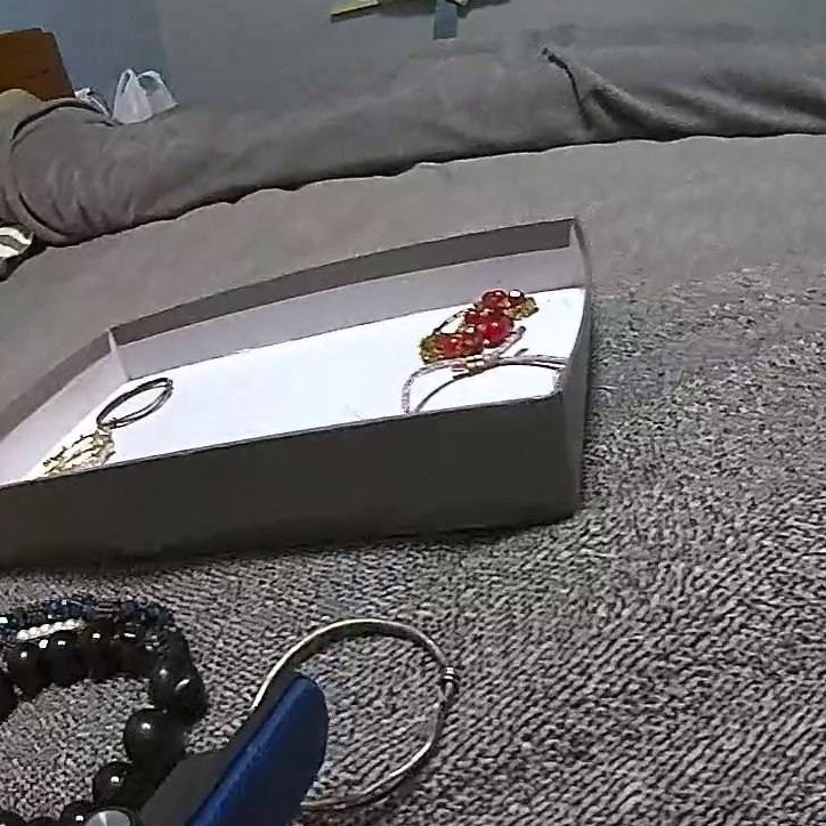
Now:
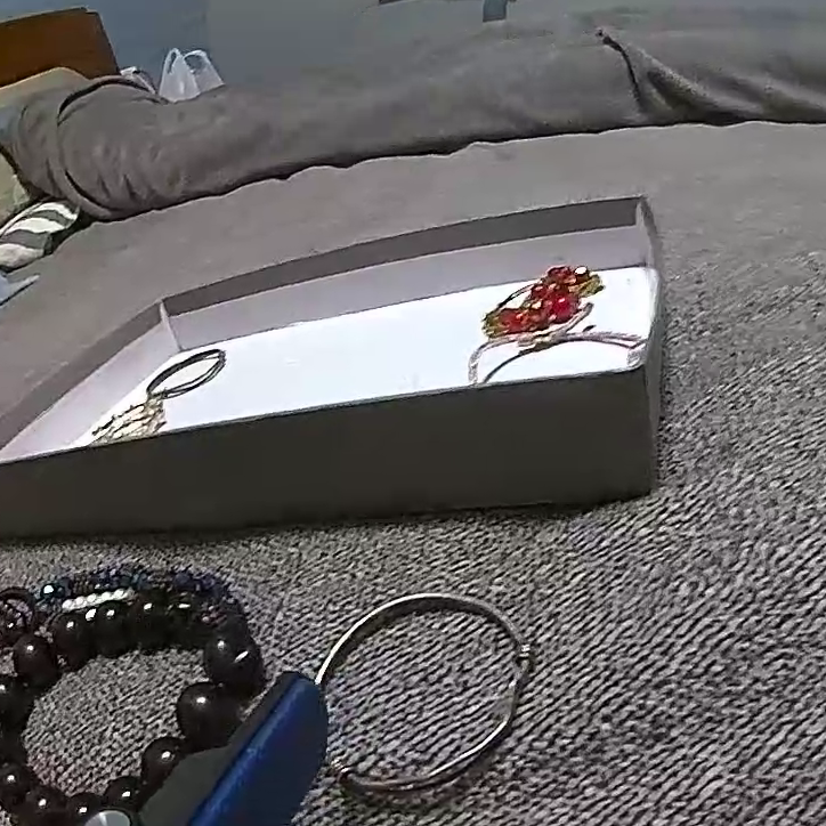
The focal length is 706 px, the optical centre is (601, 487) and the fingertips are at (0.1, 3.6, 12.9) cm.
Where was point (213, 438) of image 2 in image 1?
[159, 469]
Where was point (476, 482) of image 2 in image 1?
[406, 508]
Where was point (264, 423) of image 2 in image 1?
[207, 454]
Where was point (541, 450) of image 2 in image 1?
[466, 476]
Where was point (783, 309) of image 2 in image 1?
[713, 327]
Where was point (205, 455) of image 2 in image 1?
[151, 486]
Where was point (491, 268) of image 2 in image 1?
[429, 293]
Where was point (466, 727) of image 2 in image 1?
[394, 748]
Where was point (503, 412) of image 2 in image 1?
[432, 440]
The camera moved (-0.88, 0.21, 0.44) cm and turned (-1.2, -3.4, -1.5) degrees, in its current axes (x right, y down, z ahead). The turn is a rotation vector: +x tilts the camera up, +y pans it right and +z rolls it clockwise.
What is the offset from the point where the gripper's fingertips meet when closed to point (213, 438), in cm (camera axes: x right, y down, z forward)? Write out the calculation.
In image 1: (159, 469)
Lens distortion: too large to triangulate
Estimated depth ≈ 17.5 cm
Right of the camera ≈ -10.8 cm
Down from the camera ≈ -1.4 cm
Offset = (right, down, depth) − fingertips = (-10.8, -1.4, 17.5) − (0.1, 3.6, 12.9) = (-10.9, -5.0, 4.6) cm
If I closed now, would that point be between the fingertips? no
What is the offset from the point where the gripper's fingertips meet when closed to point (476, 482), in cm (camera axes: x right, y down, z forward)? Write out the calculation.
In image 1: (406, 508)
Lens distortion: too large to triangulate
Estimated depth ≈ 18.0 cm
Right of the camera = (x − centre x) × depth / focal length = (476 − 601) × 18.0 / 706 = -3.2 cm
Down from the camera = (y − centre y) × depth / focal length = (482 − 487) × 18.0 / 706 = -0.1 cm
Offset = (right, down, depth) − fingertips = (-3.2, -0.1, 18.0) − (0.1, 3.6, 12.9) = (-3.3, -3.7, 5.1) cm
If I closed now, would that point be between the fingertips? no
